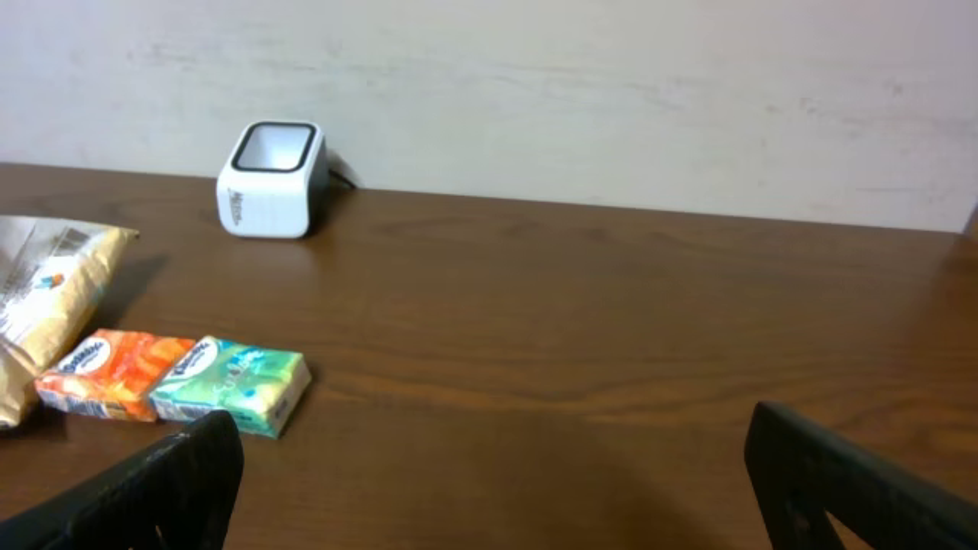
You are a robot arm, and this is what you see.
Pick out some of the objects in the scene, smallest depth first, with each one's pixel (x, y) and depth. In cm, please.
- green tissue pack: [260, 388], 28.2 cm
- plastic snack bag: [112, 373], 28.8 cm
- plastic snack bag: [54, 272], 34.5 cm
- white cube device: [272, 184], 46.6 cm

